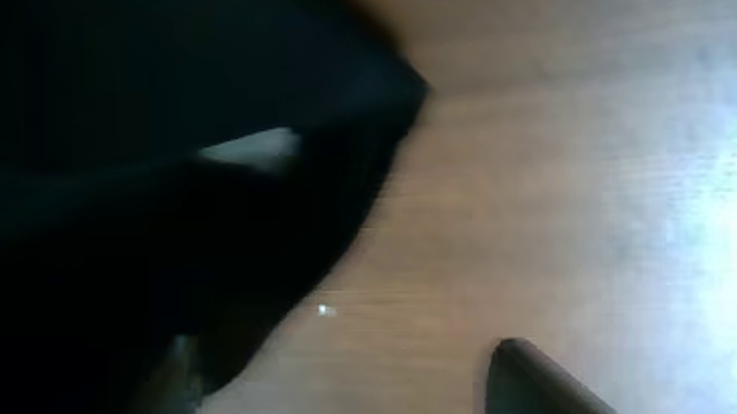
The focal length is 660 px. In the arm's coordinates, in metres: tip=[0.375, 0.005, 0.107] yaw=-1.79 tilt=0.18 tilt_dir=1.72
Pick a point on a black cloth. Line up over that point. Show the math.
Black cloth: at (9, 19)
Going straight down, the gripper lands at: (402, 68)
Gap right in the picture ≈ -0.118 m
Gap up in the picture ≈ 0.012 m
Picture right, in the arm's axes = (cos(yaw), sin(yaw)) = (cos(-1.79), sin(-1.79)) = (-0.217, -0.976)
Picture up, in the arm's axes = (-sin(yaw), cos(yaw)) = (0.976, -0.217)
Move = gap right × picture right + gap up × picture up = -0.118 × (-0.217, -0.976) + 0.012 × (0.976, -0.217) = (0.037, 0.113) m
New position = tip + move = (0.375, 0.005) + (0.037, 0.113) = (0.412, 0.118) m
Length of the move = √(0.037² + 0.113²) = 0.119 m
Lined up before the move (within 0.02 m)? 0.119 ≥ 0.02, so no
